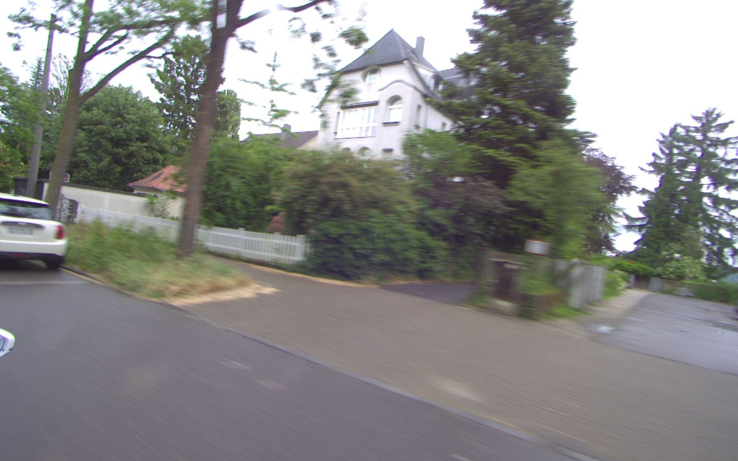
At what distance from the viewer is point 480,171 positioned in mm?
16597

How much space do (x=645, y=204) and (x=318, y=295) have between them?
44278 mm

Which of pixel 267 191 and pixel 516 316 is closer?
pixel 516 316

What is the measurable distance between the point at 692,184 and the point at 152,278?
1812 inches

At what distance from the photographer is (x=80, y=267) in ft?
27.8

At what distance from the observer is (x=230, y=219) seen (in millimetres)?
13161

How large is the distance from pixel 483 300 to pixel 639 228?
41.1m

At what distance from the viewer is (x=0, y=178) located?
79.3ft

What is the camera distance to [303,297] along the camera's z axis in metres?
7.77

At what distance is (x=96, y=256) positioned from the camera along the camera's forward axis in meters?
8.62

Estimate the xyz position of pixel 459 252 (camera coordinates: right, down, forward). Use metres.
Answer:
(3.49, 0.43, 14.83)

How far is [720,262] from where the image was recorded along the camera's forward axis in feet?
125

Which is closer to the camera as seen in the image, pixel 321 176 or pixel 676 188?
pixel 321 176

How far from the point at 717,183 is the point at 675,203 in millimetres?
4313

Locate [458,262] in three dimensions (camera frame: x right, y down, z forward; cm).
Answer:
(344, 80, 1479)

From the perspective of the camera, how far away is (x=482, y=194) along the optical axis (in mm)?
13522

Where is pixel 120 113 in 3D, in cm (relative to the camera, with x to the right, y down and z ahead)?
(-2178, -1067, 3305)

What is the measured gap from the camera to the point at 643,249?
39.6 meters

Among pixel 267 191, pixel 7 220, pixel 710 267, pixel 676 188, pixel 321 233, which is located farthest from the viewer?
pixel 676 188

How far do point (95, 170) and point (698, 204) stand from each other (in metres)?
53.1

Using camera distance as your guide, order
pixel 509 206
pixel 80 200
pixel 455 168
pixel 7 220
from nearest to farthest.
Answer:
pixel 7 220
pixel 455 168
pixel 509 206
pixel 80 200

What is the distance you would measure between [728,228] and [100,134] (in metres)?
56.5
